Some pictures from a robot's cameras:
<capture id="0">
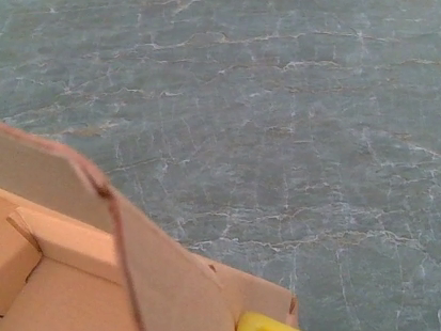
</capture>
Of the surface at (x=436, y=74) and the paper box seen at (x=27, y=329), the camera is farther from the surface at (x=436, y=74).
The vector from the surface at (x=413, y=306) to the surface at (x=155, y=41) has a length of 28.5 cm.
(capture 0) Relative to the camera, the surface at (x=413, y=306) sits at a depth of 18.6 cm.
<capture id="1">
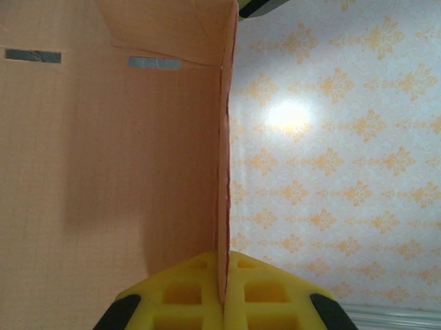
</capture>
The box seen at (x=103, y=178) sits 11.5 cm from the camera.
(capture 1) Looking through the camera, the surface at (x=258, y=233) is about 62.4 cm away.
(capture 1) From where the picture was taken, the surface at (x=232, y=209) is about 60.2 cm away.
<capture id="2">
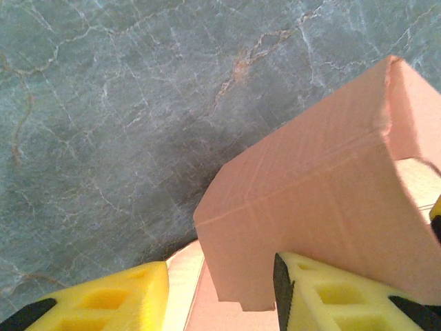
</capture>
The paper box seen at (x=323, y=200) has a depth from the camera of 7.6 cm.
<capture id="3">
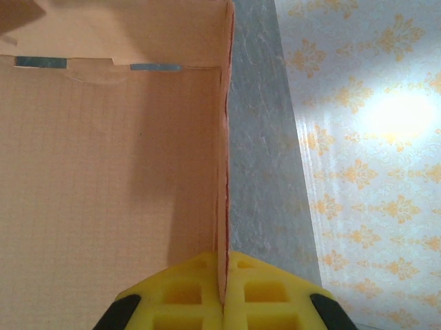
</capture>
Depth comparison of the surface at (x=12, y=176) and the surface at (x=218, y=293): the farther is the surface at (x=12, y=176).
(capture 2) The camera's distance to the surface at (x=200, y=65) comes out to 15.4 cm.
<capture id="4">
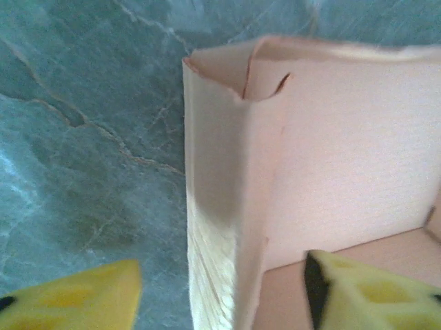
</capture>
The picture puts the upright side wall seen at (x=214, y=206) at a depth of 8.5 cm.
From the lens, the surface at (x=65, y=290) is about 6.9 cm away.
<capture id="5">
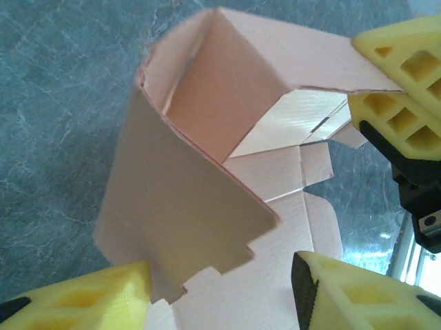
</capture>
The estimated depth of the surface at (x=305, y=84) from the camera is 7.0 cm.
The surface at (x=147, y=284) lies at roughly 8.8 cm from the camera.
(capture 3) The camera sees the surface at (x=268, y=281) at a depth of 7.1 cm.
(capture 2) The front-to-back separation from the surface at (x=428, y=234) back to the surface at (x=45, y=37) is 5.6 cm.
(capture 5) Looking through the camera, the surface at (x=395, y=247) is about 35.9 cm away.
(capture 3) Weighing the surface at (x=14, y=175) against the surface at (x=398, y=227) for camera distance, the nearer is the surface at (x=14, y=175).
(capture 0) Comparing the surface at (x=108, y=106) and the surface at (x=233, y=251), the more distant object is the surface at (x=108, y=106).
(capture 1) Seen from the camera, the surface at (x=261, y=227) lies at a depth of 61.4 cm.
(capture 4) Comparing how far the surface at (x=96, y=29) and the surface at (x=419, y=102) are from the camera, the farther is the surface at (x=419, y=102).
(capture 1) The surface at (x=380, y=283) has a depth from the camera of 63.4 cm.
